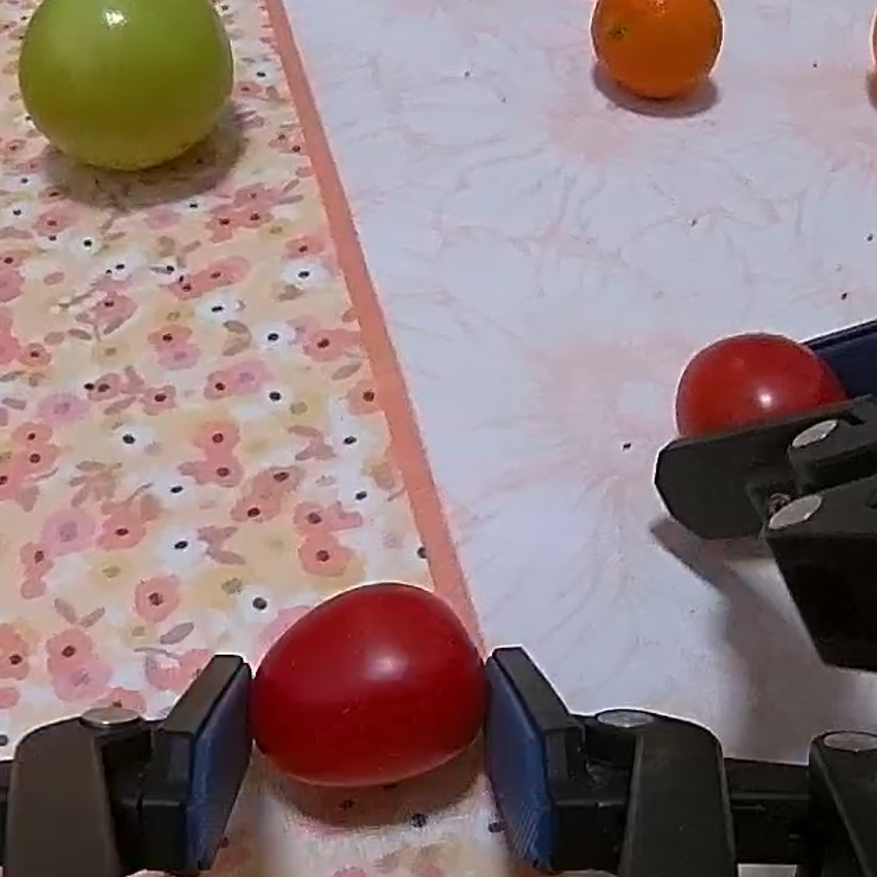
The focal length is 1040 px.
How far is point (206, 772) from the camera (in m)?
0.113
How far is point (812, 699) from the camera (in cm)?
16.7
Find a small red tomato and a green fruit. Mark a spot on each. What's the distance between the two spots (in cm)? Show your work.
Small red tomato: pixel (370, 692), depth ≈ 13.9 cm
Green fruit: pixel (123, 59), depth ≈ 23.1 cm
Gap in the image plane ≈ 14.0 cm
Depth gap = 23.1 − 13.9 = 9.2 cm
Total distance = √(gap in the image plane² + depth gap²) = √(14.0² + 9.2²) = 16.8 cm
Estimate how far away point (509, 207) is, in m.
0.245
